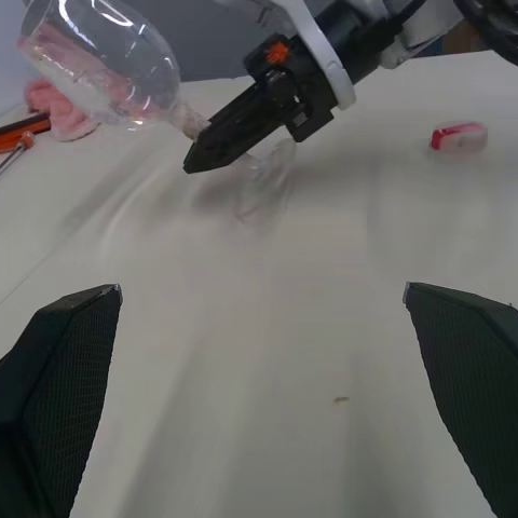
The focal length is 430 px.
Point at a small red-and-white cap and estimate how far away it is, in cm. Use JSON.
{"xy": [457, 137], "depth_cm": 32.6}
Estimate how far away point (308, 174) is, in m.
0.349
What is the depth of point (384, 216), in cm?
28.5
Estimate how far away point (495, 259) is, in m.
0.235
